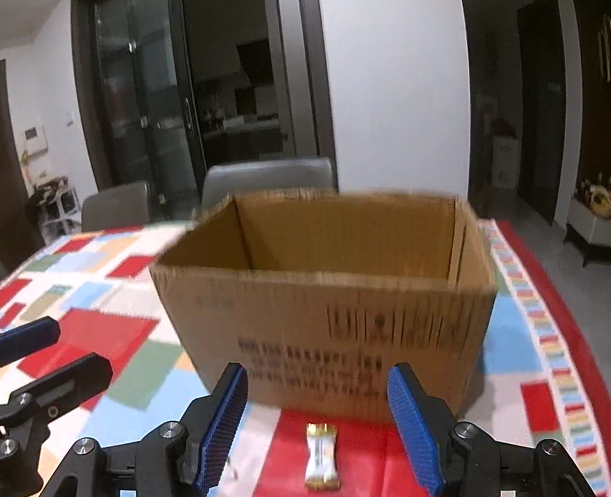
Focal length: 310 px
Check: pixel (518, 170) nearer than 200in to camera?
yes

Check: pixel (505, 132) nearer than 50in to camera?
no

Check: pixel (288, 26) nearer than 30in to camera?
no

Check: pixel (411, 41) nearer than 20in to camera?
no

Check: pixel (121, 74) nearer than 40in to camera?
no

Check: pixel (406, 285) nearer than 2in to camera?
no

